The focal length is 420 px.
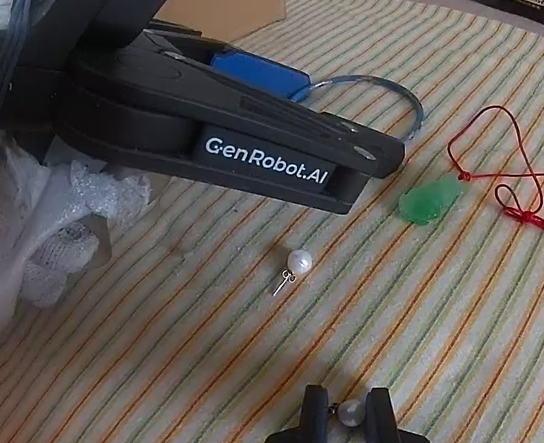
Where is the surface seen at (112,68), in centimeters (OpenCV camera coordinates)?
(-3.7, -3.5, 8.5)

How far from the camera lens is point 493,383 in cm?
11.1

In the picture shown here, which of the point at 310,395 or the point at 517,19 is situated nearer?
the point at 310,395

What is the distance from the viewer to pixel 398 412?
0.114 metres

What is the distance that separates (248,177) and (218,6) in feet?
0.700

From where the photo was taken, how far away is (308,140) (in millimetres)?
103

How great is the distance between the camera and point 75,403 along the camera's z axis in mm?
140

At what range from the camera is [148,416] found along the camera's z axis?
0.429ft

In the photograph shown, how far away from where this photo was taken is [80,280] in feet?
0.582

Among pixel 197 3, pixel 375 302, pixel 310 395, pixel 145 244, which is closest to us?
pixel 310 395

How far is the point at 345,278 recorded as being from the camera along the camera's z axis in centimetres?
14.7

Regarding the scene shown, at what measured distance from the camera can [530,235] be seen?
0.140m

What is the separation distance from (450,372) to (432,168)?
91 millimetres

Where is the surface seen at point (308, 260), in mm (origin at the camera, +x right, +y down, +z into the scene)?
(13, 14, 150)

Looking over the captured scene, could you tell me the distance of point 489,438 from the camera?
0.101 meters

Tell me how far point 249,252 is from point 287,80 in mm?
102

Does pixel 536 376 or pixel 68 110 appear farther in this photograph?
pixel 536 376

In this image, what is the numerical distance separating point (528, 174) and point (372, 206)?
0.072 metres

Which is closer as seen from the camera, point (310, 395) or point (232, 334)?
point (310, 395)

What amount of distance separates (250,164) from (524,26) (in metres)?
0.292

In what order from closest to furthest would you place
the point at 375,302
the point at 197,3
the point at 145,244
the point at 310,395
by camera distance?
the point at 310,395 → the point at 375,302 → the point at 145,244 → the point at 197,3

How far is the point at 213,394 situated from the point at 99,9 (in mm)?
119

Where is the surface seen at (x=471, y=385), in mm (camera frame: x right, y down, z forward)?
(63, 51, 113)
